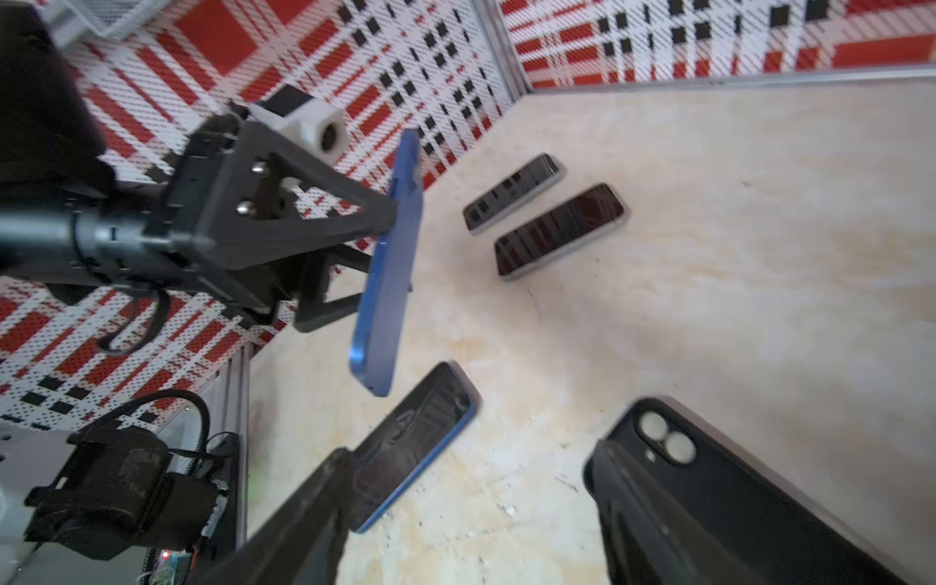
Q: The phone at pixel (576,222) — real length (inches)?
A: From one end to the other, the phone at pixel (576,222) is roughly 5.7in.
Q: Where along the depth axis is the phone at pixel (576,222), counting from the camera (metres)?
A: The phone at pixel (576,222) is at a depth of 0.358m.
